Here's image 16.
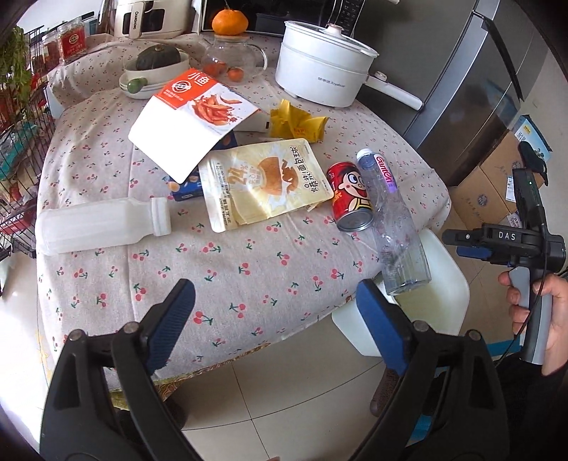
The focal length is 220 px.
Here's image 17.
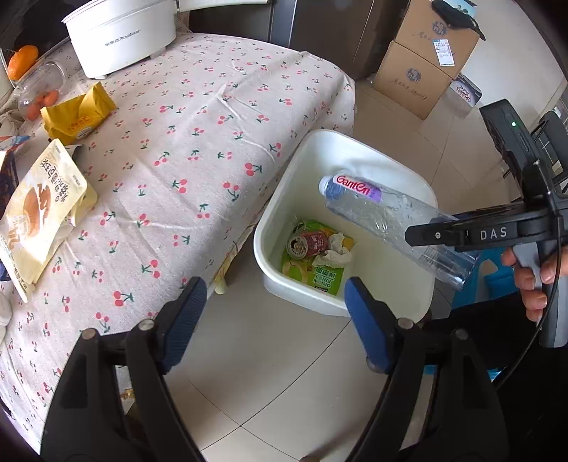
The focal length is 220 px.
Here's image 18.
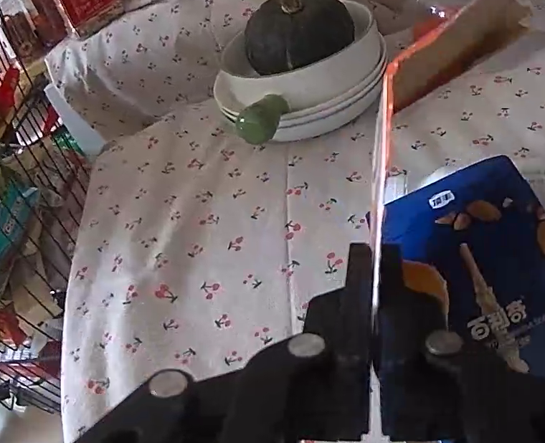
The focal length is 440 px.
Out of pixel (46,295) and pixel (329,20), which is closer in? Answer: Pixel (329,20)
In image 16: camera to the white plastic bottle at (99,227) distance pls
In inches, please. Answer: 6.3 inches
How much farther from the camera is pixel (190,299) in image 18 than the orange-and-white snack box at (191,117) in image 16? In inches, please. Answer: 3.8 inches
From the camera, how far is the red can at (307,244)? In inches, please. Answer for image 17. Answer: 17.6 inches
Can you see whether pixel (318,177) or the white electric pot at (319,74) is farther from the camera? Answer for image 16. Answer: The white electric pot at (319,74)
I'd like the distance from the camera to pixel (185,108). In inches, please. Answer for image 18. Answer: 19.6 inches
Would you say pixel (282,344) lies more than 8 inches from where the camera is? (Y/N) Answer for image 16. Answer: Y
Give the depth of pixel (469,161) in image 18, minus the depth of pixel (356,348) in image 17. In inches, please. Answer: -4.3 inches
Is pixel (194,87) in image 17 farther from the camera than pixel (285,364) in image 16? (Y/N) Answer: N
